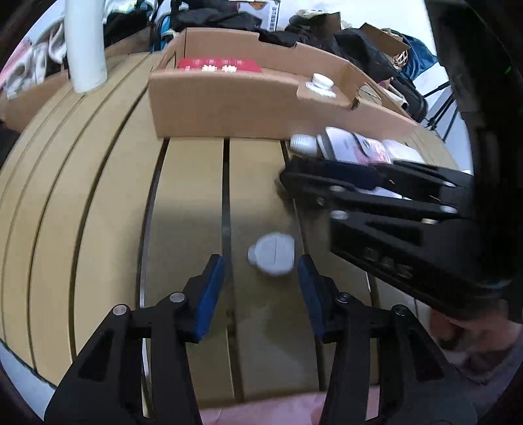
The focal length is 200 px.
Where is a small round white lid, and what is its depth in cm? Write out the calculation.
Location: (271, 254)
Edge pixels: (247, 254), (294, 254)
Apparent size = 294 − 247 = 47 px
Physical size ≈ 3.2 cm
Depth = focal length × physical size / apparent size = 200 × 3.2 / 47 = 13.6 cm
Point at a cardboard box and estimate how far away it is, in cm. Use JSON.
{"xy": [271, 104], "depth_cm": 16.1}
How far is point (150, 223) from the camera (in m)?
0.13
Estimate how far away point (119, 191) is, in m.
0.13
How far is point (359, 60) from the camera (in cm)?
37.2
